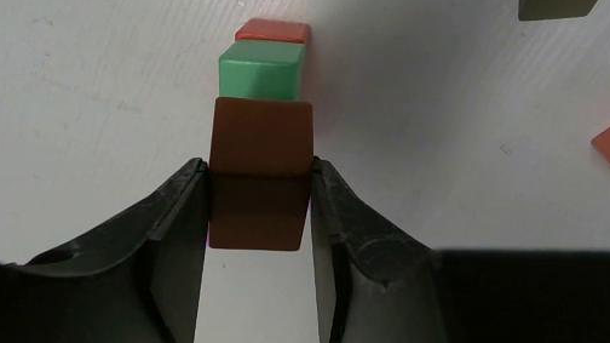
[request] Taking the orange cube at pixel (275, 30) as the reference, is the dark brown block at pixel (258, 212) farther or closer from the camera's point of view? Answer in JSON.
[reply] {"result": "closer"}
[request] To be placed on the dark brown block at pixel (258, 212), does the orange cube at pixel (275, 30) have to go down or up in the frame? Answer in JSON.
[reply] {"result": "down"}
